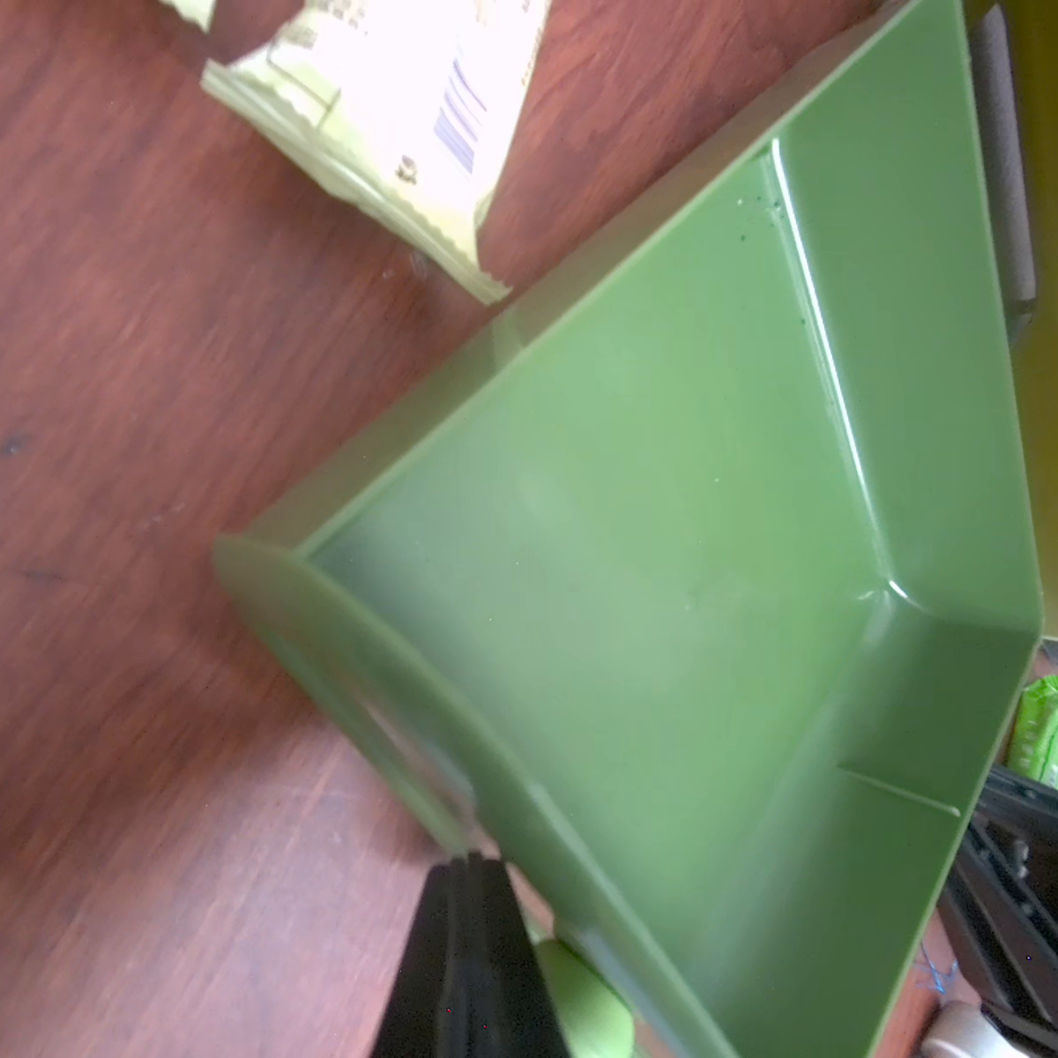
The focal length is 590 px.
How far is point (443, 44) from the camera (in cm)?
9.7
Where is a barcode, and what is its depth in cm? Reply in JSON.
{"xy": [461, 104], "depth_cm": 10.0}
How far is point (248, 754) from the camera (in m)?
0.108
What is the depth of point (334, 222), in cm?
10.8
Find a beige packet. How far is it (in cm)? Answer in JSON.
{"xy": [385, 90], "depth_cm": 9.2}
